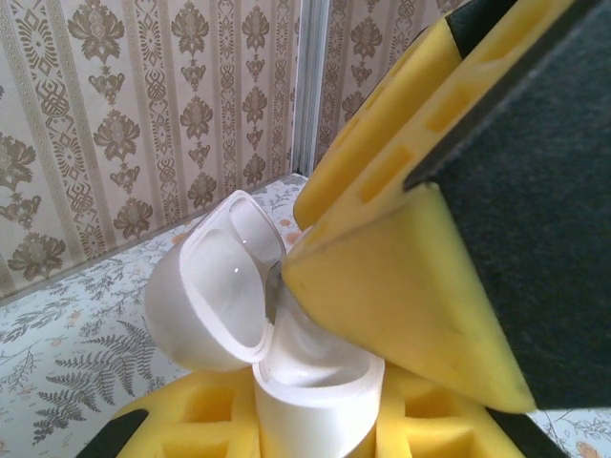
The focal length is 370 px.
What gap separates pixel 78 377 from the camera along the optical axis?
0.378 meters

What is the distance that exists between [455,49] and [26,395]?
0.458 metres

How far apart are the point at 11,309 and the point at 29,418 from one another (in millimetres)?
166

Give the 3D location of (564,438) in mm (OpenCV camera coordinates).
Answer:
(256, 209, 368)

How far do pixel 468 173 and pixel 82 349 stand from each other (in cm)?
47.6

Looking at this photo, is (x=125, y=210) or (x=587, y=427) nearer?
(x=587, y=427)

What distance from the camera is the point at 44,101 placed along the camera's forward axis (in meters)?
0.441

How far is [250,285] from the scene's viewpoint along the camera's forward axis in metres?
0.068

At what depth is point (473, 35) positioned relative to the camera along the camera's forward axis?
8.7 cm

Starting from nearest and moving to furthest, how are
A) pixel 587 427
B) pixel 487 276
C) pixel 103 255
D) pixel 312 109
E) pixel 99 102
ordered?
pixel 487 276 → pixel 587 427 → pixel 99 102 → pixel 103 255 → pixel 312 109

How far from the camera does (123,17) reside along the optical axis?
477 mm

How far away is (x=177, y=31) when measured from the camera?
0.542 meters

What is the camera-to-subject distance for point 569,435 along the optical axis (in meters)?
0.372

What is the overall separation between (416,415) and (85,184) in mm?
569

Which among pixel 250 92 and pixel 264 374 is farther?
pixel 250 92

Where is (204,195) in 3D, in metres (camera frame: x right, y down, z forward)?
(-0.199, -0.066, 0.710)

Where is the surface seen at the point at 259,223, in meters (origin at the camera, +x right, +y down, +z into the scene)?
(-0.012, -0.001, 0.092)

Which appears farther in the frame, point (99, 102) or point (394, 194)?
point (99, 102)

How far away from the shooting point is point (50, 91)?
0.443 metres

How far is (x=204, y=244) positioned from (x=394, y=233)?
33mm

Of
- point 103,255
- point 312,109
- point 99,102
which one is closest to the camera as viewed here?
point 99,102

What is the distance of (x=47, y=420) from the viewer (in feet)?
1.113

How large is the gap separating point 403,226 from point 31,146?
1.786 ft
